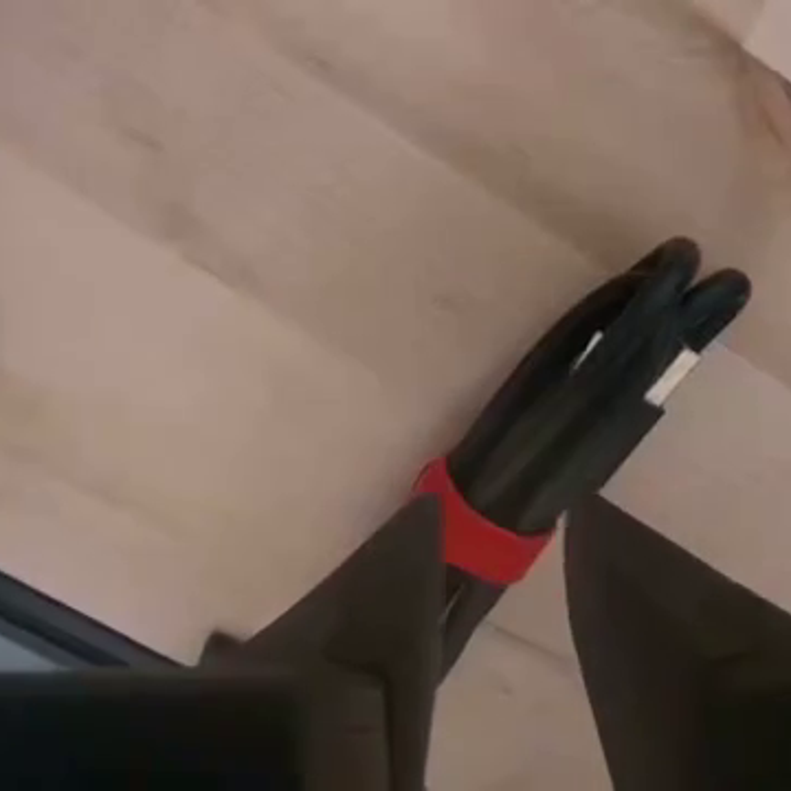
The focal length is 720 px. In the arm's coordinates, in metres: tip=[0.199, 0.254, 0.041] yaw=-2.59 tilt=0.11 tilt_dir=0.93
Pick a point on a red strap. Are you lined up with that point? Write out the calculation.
Red strap: pixel (493, 552)
Where the gripper would land: (513, 437)
Error right in the picture ≈ -0.002 m
Error up in the picture ≈ -0.023 m
Picture right, in the arm's axes = (cos(yaw), sin(yaw)) = (cos(-2.59), sin(-2.59)) = (-0.852, -0.524)
Picture up, in the arm's axes = (-sin(yaw), cos(yaw)) = (0.524, -0.852)
Move = error right × picture right + error up × picture up = -0.002 × (-0.852, -0.524) + (-0.023) × (0.524, -0.852) = (-0.010, 0.021) m
New position = tip + move = (0.199, 0.254) + (-0.010, 0.021) = (0.189, 0.275) m
Distance to move = √((-0.010)² + 0.021²) = 0.023 m
Lined up (within 0.02 m)? 0.023 ≥ 0.02, so no
